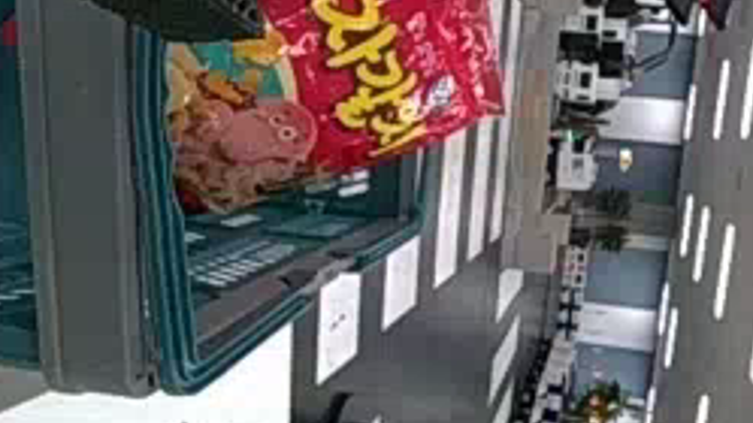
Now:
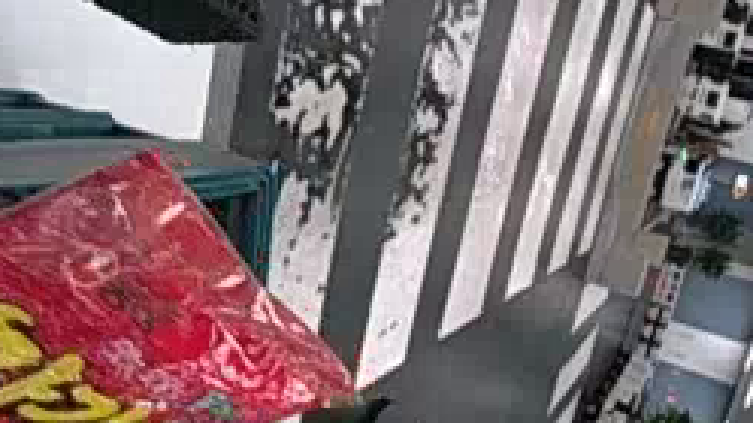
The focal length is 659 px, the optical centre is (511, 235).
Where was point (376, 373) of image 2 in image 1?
[335, 364]
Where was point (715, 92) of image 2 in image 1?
[586, 73]
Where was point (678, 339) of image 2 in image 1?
[593, 318]
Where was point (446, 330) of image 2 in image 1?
[388, 321]
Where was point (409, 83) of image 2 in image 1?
hidden
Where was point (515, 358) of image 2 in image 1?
[452, 347]
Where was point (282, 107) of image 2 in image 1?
hidden
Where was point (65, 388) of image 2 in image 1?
[382, 56]
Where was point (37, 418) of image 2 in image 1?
[362, 83]
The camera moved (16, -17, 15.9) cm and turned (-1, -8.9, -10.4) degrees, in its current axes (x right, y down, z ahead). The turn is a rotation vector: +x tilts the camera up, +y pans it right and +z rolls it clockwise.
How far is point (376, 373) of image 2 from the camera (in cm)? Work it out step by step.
Same point in image 1: (335, 364)
Lens distortion: small
Without the rotation = (335, 364) rotated by (1, 8.9, 10.4) degrees = (422, 325)
Shift in y = 325 − 373 = -48 px
Pixels from centre = 325 − 235 = 90 px
Depth = (focal length × move down − pixels from centre × move ahead) / shift = (659 × (-17) − 90 × 15.9) / (-48) = (-11203 − 1431) / (-48) = -12634 / (-48) = 263.2 cm
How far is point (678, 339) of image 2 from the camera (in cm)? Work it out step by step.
Same point in image 1: (593, 318)
Lens distortion: small
Without the rotation = (593, 318) rotated by (1, 8.9, 10.4) degrees = (683, 332)
Shift in y = 332 − 339 = -7 px, too small to triangulate
Depth by eye ≈ 1469.3 cm
